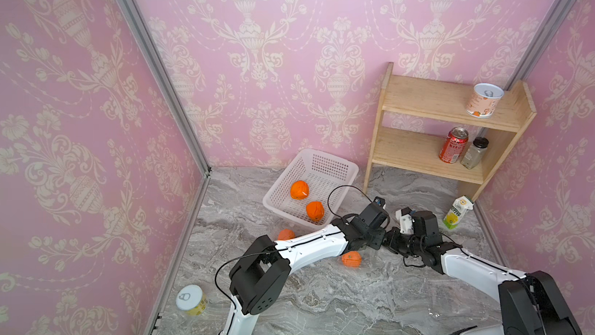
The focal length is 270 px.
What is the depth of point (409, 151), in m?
0.994
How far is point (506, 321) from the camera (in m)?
0.466
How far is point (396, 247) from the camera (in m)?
0.810
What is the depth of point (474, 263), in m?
0.567
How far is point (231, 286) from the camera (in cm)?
53.9
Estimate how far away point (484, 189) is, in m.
0.911
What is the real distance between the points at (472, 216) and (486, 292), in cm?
61.1
